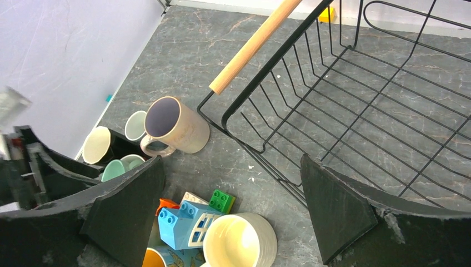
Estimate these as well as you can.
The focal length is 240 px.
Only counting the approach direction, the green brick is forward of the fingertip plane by 9.5 centimeters.
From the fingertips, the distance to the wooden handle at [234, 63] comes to 19.5 centimeters.
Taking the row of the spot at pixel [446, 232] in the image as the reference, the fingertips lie above it.
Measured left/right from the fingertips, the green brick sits 2.2 centimeters to the left.
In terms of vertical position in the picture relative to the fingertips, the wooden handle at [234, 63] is further up.
